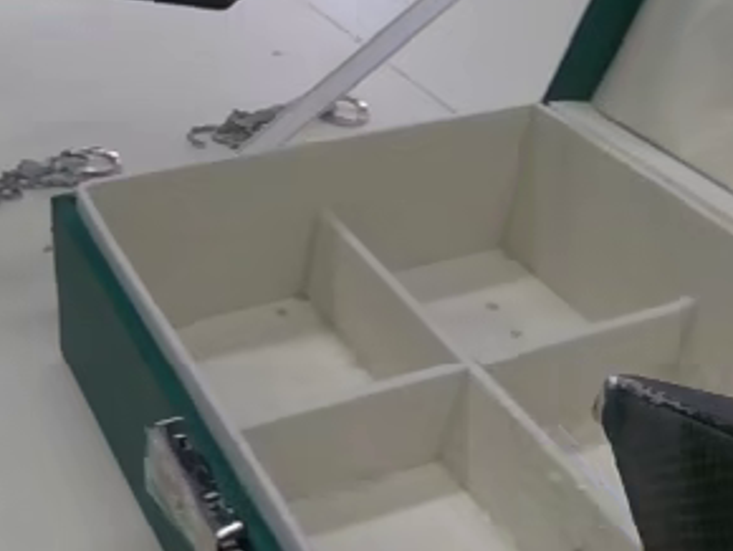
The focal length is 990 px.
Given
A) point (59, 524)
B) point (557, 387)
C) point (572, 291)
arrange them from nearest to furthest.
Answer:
point (59, 524) → point (557, 387) → point (572, 291)

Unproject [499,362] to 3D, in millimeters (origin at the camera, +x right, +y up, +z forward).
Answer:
(34, -24, 271)

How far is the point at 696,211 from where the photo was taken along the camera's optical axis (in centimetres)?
30.2

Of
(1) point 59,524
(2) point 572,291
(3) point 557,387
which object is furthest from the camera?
(2) point 572,291

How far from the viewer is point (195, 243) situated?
0.993 ft

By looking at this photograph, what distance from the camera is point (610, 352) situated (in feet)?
0.961

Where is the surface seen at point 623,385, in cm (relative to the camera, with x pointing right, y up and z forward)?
(2.5, -1.1, 10.5)

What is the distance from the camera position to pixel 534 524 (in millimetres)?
251

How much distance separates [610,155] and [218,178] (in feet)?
0.403

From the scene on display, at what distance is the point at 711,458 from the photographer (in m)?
0.089

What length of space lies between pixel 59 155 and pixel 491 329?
189 millimetres

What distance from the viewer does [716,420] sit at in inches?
3.51

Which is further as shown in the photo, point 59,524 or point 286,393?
point 286,393

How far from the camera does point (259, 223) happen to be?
0.311 m

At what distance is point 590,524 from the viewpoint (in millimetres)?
238

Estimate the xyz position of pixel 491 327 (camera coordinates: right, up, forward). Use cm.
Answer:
(3.9, -1.8, 33.5)

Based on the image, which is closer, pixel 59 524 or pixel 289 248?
pixel 59 524

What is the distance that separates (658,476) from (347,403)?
15.7 cm

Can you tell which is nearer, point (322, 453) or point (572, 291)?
point (322, 453)

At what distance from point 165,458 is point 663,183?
0.595 feet

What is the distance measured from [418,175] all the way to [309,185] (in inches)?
1.62

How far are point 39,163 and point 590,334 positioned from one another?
0.728ft

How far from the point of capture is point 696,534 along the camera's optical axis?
0.091 metres
